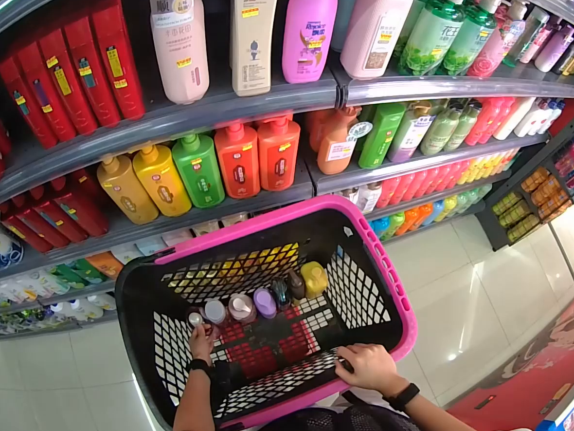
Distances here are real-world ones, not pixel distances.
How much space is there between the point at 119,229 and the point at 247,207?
0.36 metres

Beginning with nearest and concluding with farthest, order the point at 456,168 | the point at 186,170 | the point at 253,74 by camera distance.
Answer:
the point at 253,74
the point at 186,170
the point at 456,168

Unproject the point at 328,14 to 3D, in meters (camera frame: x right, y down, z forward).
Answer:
(0.044, -0.291, 0.362)

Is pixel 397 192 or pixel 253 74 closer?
pixel 253 74

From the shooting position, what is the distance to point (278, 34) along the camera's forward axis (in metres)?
0.39

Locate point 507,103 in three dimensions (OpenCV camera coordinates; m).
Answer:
(0.690, -0.367, 0.713)

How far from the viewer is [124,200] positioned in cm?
59.9

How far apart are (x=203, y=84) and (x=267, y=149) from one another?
0.713 feet

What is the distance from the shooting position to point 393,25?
376 millimetres

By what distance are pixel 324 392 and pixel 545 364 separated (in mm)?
1210

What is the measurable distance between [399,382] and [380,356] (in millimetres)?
61

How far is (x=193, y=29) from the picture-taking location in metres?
0.33

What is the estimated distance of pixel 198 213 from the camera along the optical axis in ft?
2.44

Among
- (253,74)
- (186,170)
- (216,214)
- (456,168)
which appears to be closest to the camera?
(253,74)

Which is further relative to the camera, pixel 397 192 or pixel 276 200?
pixel 397 192

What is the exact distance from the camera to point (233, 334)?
3.070 feet

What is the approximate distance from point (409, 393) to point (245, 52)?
603 mm

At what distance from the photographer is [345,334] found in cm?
86.7

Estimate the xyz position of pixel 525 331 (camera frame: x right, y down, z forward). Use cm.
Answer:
(139.2, 75.3, 127.9)

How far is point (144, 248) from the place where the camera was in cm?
84.8

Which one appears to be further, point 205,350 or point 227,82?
point 205,350

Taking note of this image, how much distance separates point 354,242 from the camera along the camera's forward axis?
68.3 cm

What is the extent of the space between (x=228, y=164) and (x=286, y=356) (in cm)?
65.7
